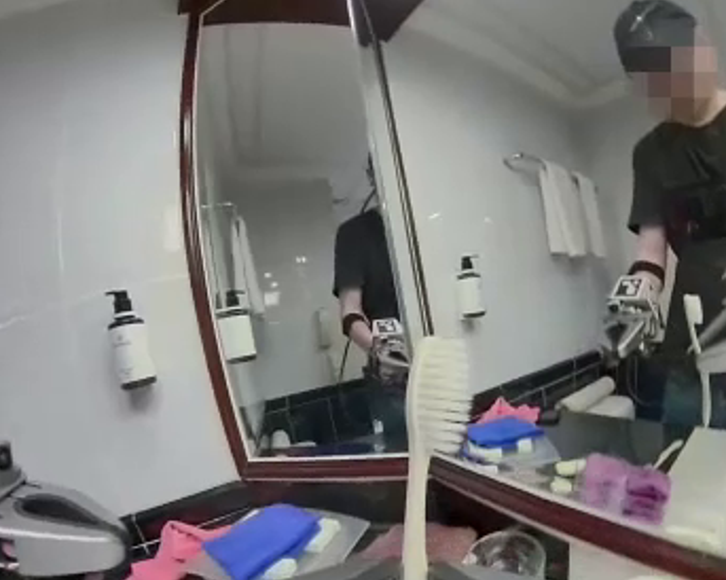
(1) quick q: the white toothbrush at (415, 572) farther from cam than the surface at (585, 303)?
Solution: no
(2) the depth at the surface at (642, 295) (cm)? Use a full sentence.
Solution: Along the camera's viewing axis, the surface at (642, 295) is 51.5 cm out.
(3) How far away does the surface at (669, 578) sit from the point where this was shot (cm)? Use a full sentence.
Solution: The surface at (669, 578) sits 10.0 cm from the camera.
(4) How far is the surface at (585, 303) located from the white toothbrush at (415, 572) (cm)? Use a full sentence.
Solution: A straight line from the surface at (585, 303) to the white toothbrush at (415, 572) would be 144.0 cm long.
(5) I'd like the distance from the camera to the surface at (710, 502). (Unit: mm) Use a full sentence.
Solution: The surface at (710, 502) lies at roughly 232 mm from the camera.
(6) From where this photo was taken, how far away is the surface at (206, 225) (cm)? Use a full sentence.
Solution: Along the camera's viewing axis, the surface at (206, 225) is 62.8 cm out.
